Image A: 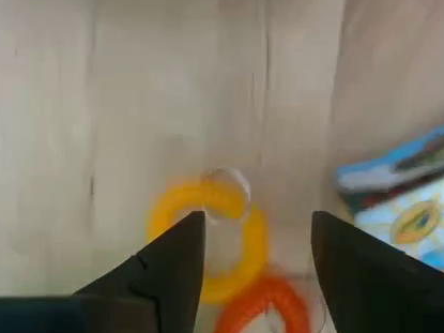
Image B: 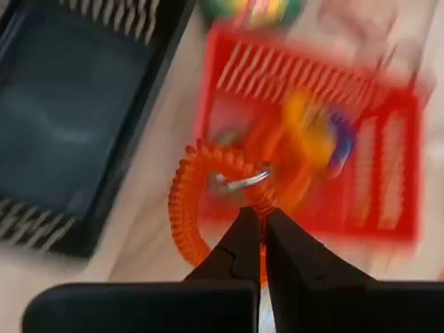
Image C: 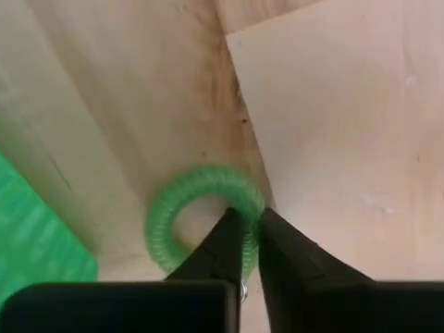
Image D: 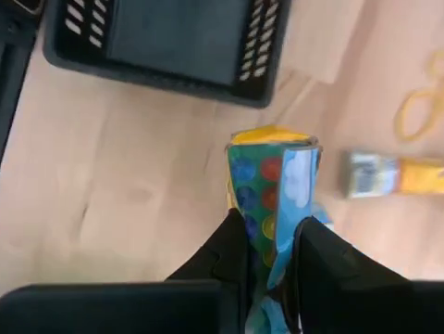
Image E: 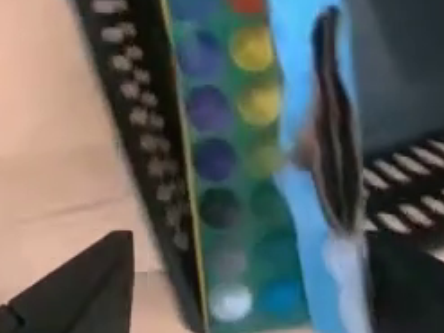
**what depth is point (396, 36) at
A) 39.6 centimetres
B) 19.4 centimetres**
B

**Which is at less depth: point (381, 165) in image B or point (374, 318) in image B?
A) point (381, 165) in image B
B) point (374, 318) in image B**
B

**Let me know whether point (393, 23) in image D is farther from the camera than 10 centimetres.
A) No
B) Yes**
B

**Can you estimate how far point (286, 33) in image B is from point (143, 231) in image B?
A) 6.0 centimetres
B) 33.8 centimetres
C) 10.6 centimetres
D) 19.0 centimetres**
D

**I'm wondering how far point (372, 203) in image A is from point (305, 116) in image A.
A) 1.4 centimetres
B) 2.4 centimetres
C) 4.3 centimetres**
C

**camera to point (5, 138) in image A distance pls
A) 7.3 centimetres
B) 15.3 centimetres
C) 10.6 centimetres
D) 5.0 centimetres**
B

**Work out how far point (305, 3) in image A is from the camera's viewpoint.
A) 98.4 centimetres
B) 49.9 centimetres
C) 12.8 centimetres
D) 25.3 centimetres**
C

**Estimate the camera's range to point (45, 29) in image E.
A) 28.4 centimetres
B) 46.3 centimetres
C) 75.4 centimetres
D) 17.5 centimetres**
D

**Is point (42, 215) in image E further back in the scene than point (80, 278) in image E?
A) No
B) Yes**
B

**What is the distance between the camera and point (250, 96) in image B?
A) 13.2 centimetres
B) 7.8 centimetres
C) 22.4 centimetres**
C

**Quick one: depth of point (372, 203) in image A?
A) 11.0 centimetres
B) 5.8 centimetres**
A

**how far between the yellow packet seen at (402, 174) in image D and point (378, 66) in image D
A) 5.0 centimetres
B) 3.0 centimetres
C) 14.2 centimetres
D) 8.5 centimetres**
D

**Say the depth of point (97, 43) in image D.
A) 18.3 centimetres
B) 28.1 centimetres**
A

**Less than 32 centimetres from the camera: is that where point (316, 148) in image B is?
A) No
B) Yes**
B

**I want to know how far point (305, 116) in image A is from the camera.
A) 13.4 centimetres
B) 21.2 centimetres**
A

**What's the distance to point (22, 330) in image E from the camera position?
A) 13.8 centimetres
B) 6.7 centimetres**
B

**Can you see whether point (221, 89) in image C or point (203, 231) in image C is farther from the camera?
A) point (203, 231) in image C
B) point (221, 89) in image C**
A

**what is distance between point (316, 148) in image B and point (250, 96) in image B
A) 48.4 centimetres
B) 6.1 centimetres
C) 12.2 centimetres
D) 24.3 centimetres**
B

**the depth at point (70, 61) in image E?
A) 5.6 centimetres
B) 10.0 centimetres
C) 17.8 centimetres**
C

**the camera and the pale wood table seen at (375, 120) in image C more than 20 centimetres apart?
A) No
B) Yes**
A

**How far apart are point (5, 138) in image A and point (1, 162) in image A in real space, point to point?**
1.1 centimetres

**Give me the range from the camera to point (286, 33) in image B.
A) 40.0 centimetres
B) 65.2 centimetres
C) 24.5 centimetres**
C

